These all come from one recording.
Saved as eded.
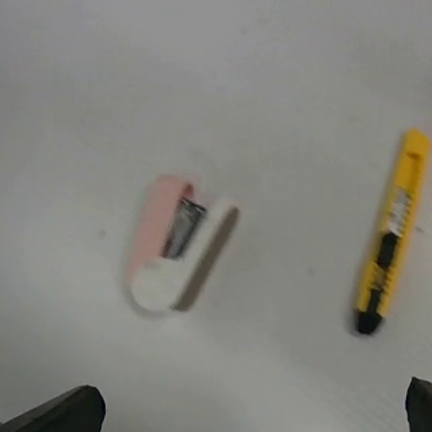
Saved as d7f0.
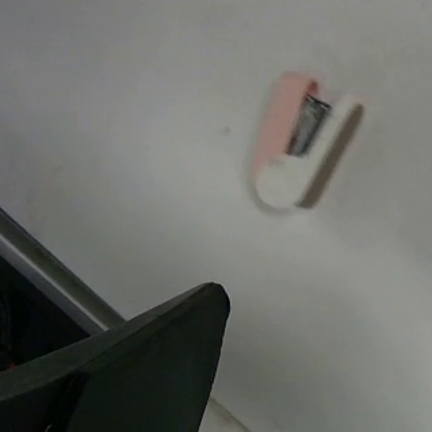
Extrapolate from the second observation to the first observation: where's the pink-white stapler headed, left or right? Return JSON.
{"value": "left"}
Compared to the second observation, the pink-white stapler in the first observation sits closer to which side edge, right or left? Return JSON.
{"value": "left"}
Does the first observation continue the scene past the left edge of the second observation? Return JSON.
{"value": "no"}
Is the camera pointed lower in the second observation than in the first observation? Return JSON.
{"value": "yes"}
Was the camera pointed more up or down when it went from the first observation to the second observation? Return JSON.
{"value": "down"}
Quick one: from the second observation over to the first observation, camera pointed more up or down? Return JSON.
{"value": "up"}
